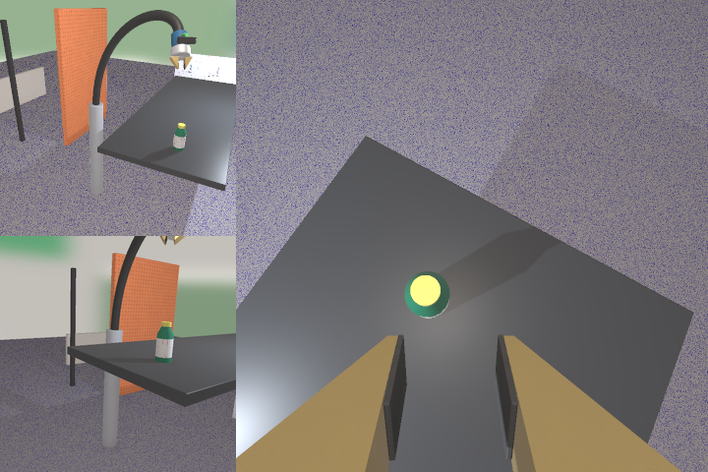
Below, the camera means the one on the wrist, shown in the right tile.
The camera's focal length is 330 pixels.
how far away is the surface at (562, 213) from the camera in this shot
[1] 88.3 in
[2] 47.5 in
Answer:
[2] 47.5 in
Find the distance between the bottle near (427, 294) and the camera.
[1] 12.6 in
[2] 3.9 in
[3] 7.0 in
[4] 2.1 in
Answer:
[1] 12.6 in
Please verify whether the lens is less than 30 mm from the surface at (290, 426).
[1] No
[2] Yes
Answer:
[1] No
